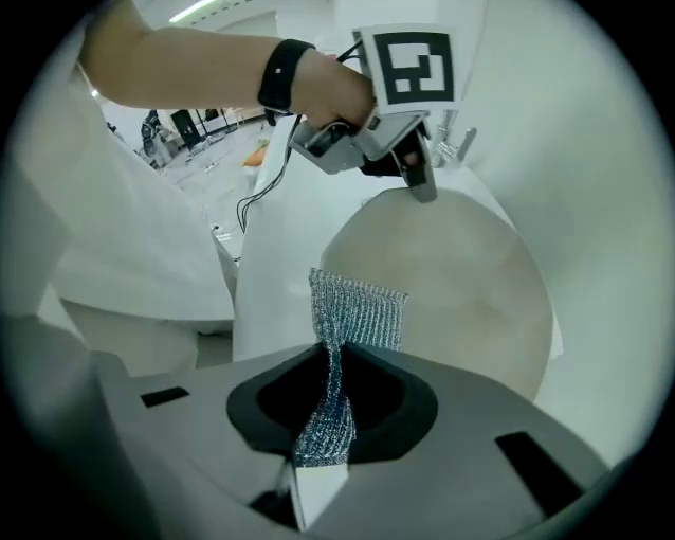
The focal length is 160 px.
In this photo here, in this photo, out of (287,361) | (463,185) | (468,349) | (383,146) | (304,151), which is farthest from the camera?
(463,185)

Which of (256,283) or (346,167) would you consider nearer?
(346,167)

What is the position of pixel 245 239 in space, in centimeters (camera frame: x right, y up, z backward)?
(-16.6, 5.4, -26.5)

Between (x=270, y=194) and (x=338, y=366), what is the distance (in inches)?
13.17

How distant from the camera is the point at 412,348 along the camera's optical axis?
202mm

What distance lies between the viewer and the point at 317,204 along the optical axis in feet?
0.952

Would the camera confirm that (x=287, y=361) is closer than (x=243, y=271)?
Yes

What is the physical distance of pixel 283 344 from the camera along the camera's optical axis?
204 millimetres

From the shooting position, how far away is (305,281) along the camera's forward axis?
0.238 m

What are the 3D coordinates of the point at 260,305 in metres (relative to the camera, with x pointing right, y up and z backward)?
(-0.115, -0.054, -0.225)

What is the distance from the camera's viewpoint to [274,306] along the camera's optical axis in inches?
8.86

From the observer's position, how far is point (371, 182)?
0.307 metres

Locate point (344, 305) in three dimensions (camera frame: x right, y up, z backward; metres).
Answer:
(0.005, -0.026, -0.117)

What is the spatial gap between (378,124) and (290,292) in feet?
0.732

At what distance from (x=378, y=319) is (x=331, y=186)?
286 mm

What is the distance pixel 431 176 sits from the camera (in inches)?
5.78

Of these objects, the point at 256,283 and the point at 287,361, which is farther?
the point at 256,283

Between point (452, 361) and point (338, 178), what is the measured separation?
0.396 meters

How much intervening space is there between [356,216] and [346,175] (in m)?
0.214

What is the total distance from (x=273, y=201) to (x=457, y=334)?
1.322 ft

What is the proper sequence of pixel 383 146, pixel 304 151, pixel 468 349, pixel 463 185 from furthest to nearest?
1. pixel 463 185
2. pixel 468 349
3. pixel 304 151
4. pixel 383 146

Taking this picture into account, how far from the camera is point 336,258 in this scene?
153mm

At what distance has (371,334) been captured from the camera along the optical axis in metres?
0.113
